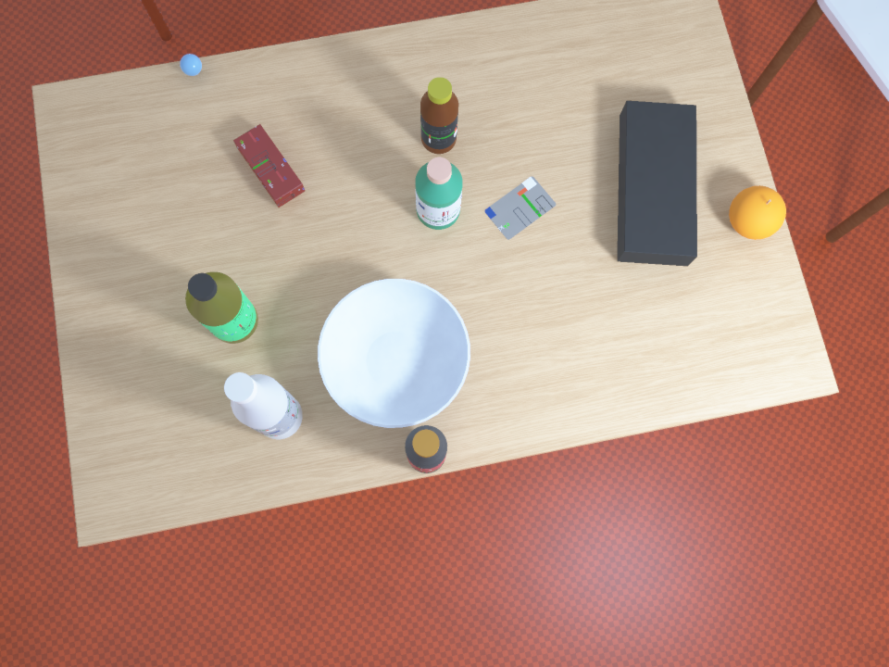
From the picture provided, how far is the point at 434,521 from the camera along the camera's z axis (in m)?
1.804

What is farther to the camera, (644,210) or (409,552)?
(409,552)

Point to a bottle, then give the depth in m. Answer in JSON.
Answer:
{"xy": [426, 448], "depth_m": 0.920}

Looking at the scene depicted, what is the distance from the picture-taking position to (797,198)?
198.8cm

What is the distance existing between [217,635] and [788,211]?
5.294 feet

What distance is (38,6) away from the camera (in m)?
2.070

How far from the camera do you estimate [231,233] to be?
1.123 m

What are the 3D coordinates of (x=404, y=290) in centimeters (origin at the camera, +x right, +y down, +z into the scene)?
(-5.2, -5.5, 106.7)

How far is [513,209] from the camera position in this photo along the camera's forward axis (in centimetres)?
113.7

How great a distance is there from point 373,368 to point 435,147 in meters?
0.315

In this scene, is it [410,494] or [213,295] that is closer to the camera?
[213,295]

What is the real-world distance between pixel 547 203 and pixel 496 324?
0.186 metres

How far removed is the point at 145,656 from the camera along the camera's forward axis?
1732 mm

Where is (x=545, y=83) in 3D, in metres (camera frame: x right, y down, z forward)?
(0.145, -0.356, 1.181)

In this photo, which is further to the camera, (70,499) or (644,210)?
(70,499)

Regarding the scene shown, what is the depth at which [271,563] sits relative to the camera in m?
1.778

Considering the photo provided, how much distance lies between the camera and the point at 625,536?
1803 mm

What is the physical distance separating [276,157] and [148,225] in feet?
0.644
